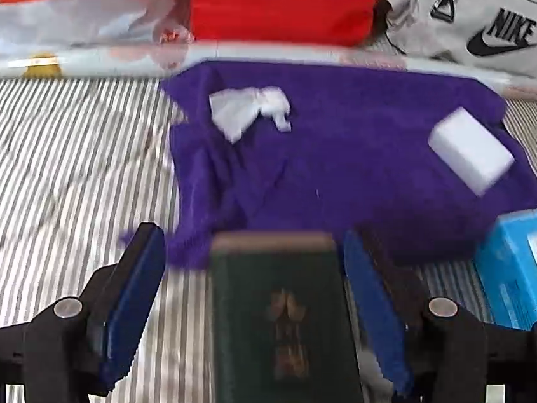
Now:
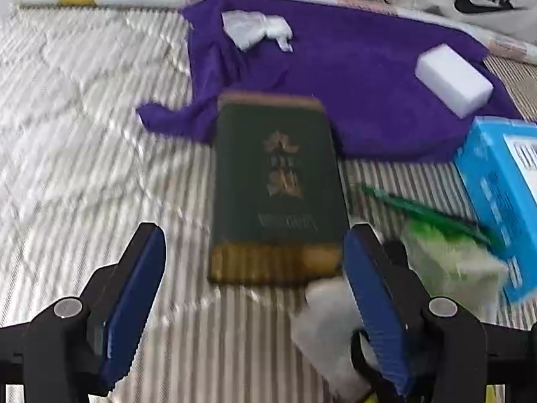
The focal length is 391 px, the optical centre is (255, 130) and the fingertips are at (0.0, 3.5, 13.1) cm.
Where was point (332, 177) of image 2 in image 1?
[343, 342]
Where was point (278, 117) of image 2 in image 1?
[281, 266]
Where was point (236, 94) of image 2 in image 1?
[230, 237]
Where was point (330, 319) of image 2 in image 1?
out of view
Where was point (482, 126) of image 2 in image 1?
[506, 226]
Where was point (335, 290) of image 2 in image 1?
out of view
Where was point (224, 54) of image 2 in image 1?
[213, 156]
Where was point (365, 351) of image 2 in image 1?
out of view
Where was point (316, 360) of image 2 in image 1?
out of view
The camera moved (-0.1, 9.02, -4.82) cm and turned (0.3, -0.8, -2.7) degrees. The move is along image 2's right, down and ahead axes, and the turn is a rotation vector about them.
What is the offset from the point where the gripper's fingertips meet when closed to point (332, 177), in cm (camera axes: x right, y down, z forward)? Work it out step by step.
Match in image 1: (343, 342)
Lens distortion: too large to triangulate
Estimated depth ≈ 23.5 cm
Right of the camera = (x − centre x) × depth / focal length = (332 − 255) × 23.5 / 391 = 4.6 cm
Down from the camera = (y − centre y) × depth / focal length = (177 − 130) × 23.5 / 391 = 2.8 cm
From the fingertips = (right, down, depth) − fingertips = (4.6, 2.8, 23.5) − (0.0, 3.5, 13.1) = (4.6, -0.7, 10.4) cm
Between the fingers? no
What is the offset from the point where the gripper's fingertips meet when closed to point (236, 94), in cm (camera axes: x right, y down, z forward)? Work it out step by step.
Match in image 1: (230, 237)
Lens distortion: small
Corrected for the turn = (230, 237) rotated by (-0.3, 0.8, 2.7) degrees = (230, 238)
Shift in y = 238 − 94 = 144 px
Pixels from centre = 238 − 130 = 108 px
Depth = (focal length × move down − pixels from centre × move ahead) / shift = (391 × 9.02 − 108 × (-4.82)) / 144 = (3526.82 − (-520.56)) / 144 = 4047.38 / 144 = 28.1 cm
Right of the camera = (x − centre x) × depth / focal length = (236 − 255) × 28.1 / 391 = -1.4 cm
Down from the camera = (y − centre y) × depth / focal length = (94 − 130) × 28.1 / 391 = -2.6 cm
From the fingertips = (right, down, depth) − fingertips = (-1.4, -2.6, 28.1) − (0.0, 3.5, 13.1) = (-1.4, -6.1, 15.0) cm
Between the fingers? no
